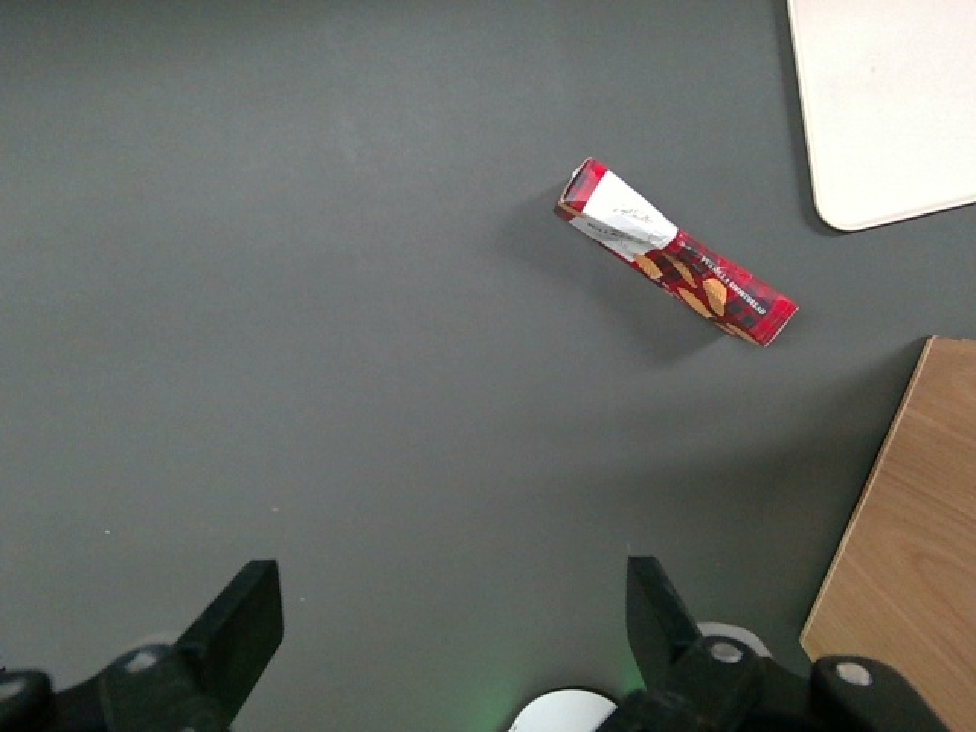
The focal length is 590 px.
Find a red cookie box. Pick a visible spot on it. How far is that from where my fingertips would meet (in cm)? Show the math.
Where the fingertips would meet: at (448, 563), depth ≈ 16.3 cm
Red cookie box: at (676, 253), depth ≈ 50.4 cm
Forward = object depth - fingertip depth = 50.4 - 16.3 = 34.1 cm
Right of the fingertips ≈ 16.9 cm
Down from the fingertips ≈ -15.5 cm
Straight-line distance = √(forward² + right² + down²) = √(34.1² + 16.9² + (-15.5)²) = 41.1 cm
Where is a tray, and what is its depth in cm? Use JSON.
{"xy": [892, 107], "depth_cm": 53.2}
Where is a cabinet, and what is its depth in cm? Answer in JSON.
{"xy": [908, 534], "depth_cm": 52.4}
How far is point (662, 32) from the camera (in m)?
0.53
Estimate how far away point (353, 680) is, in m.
0.69
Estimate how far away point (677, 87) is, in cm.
54.1
